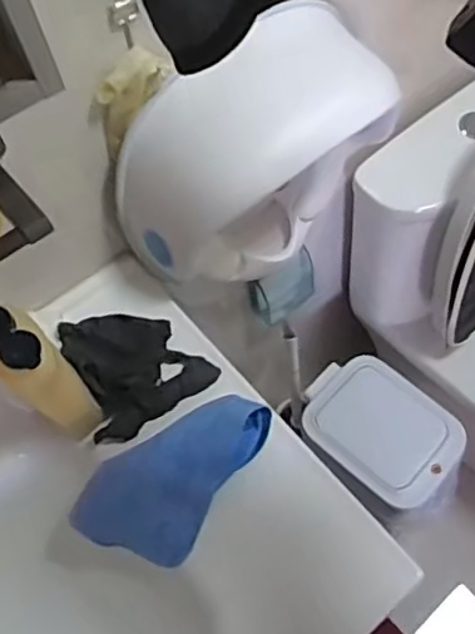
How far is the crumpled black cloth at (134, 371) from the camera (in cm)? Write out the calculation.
Opposite edges: (101, 410), (217, 366)
True size ≈ 12.9 cm
Size in pixels = √((217 − 101)² + (410 − 366)²) = 124 px
Focal length ≈ 710 px
Depth = focal length × true size / size in pixels = 710 × 12.9 / 124 = 73.9 cm
